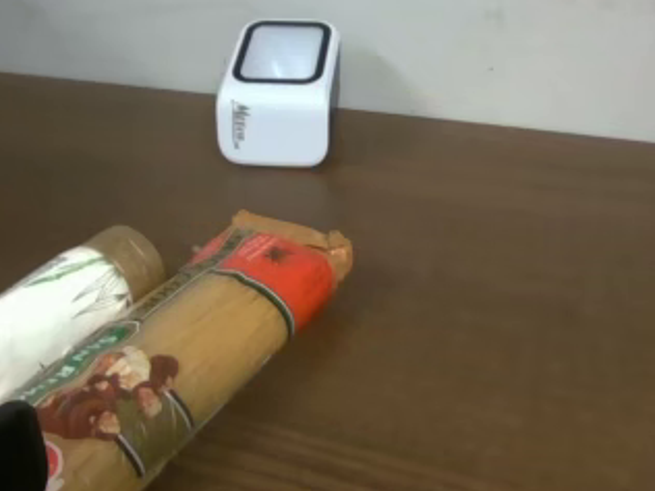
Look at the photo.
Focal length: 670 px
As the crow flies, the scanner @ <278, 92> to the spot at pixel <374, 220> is 144 millimeters.
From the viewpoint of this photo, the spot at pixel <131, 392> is 302 millimeters away.
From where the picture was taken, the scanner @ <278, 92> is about 553 millimeters away.
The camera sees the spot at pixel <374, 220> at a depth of 494 millimeters.
